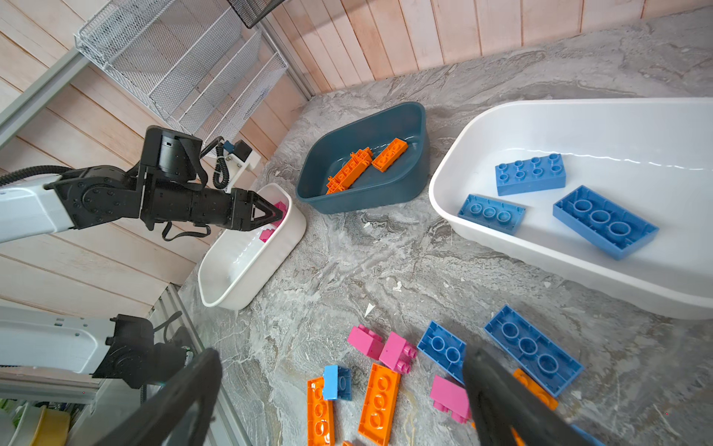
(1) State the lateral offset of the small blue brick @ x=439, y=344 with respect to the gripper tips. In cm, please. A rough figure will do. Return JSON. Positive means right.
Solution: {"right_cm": 11}
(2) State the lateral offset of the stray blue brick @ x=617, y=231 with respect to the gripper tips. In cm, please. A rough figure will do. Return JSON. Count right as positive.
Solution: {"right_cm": 26}
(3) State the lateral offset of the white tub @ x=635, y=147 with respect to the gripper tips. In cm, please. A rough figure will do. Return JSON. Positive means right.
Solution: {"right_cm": 30}
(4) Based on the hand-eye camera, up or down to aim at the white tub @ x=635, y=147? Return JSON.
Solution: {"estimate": "up"}
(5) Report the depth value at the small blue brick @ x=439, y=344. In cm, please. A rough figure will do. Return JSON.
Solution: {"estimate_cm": 26}
